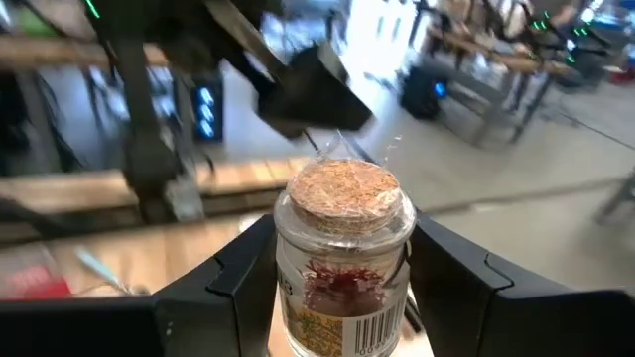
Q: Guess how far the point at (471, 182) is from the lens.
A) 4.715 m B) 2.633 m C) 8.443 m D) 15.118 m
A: B
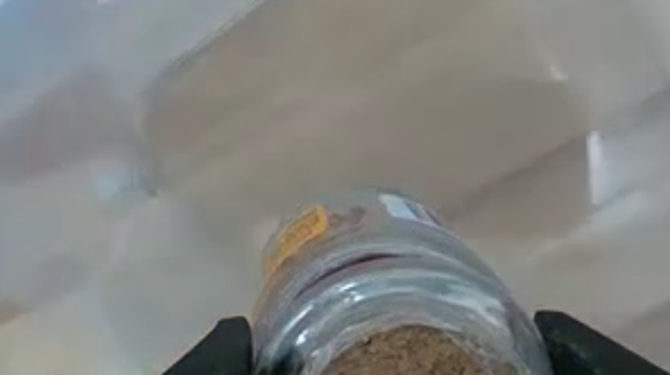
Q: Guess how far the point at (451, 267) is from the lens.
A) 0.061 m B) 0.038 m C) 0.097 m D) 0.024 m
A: C
